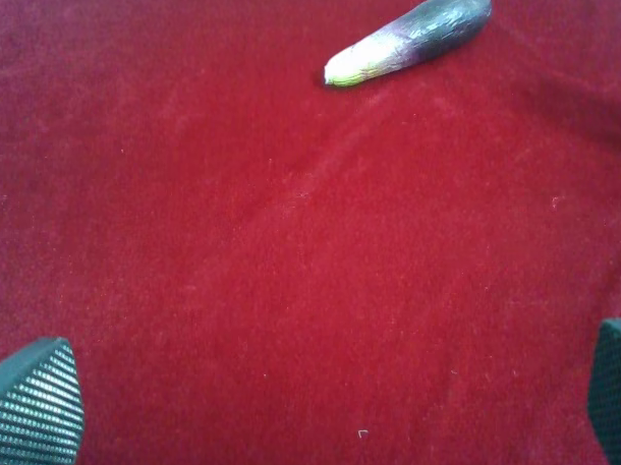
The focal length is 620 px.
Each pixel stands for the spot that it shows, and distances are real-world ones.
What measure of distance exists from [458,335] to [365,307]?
2.33 inches

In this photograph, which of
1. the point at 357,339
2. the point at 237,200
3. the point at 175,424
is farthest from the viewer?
the point at 237,200

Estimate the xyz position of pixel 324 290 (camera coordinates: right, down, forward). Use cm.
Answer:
(0.9, 3.7, 40.0)

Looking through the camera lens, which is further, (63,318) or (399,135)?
(399,135)

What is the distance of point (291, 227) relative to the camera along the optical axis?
1.398 ft

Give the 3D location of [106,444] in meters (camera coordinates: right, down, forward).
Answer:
(-0.112, 0.116, 0.345)

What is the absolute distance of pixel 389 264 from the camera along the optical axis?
1.349ft

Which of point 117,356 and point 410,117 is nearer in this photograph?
point 117,356

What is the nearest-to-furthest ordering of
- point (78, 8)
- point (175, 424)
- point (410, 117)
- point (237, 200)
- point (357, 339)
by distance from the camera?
1. point (175, 424)
2. point (357, 339)
3. point (237, 200)
4. point (410, 117)
5. point (78, 8)

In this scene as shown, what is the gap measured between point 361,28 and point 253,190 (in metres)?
0.19

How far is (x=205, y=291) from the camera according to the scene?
398 millimetres

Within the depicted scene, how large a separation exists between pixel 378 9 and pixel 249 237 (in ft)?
0.86

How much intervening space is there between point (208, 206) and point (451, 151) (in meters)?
0.18

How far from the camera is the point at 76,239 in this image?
1.370ft

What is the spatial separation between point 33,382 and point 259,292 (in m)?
0.30

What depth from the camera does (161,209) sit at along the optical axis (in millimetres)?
432

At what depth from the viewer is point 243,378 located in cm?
36.7

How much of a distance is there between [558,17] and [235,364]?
1.359 feet

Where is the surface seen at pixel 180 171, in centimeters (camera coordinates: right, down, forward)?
(-9.4, -4.4, 45.0)

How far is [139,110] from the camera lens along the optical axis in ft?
1.58

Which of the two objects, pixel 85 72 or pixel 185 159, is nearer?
pixel 185 159

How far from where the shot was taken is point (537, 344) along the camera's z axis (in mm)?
382

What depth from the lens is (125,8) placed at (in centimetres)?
54.7
